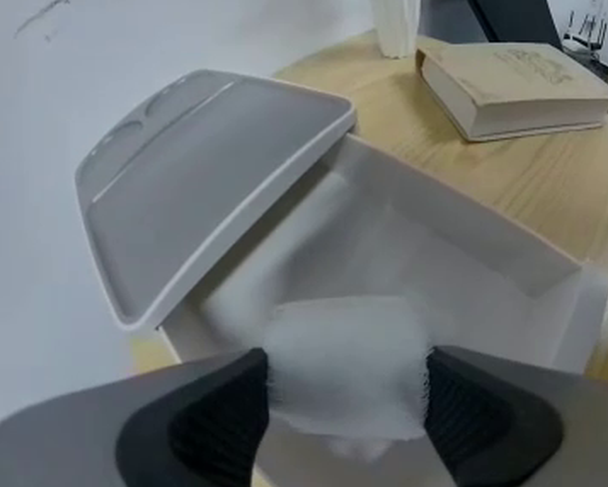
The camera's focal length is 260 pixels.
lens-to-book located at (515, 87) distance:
185 millimeters
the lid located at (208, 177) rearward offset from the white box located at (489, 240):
28 millimeters
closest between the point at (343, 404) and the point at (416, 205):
the point at (343, 404)
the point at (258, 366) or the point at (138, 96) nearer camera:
the point at (258, 366)
